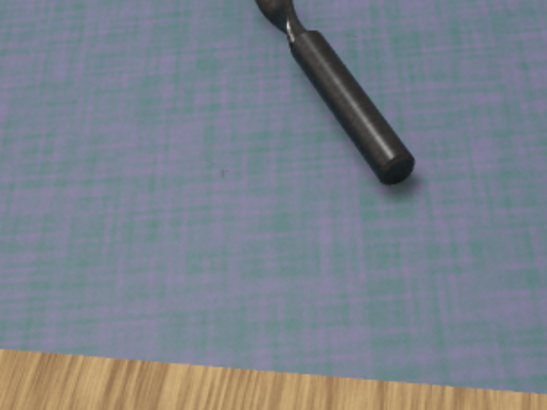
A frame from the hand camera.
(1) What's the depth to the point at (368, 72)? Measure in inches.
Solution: The camera is 9 in from the point at (368, 72).
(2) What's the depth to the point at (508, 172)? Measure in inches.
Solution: The camera is 8 in from the point at (508, 172).
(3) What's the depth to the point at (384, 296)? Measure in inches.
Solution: The camera is 8 in from the point at (384, 296).
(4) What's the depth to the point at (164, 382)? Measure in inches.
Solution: The camera is 7 in from the point at (164, 382).
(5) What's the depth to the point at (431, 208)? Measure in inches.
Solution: The camera is 8 in from the point at (431, 208).
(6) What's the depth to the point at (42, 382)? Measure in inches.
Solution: The camera is 8 in from the point at (42, 382).
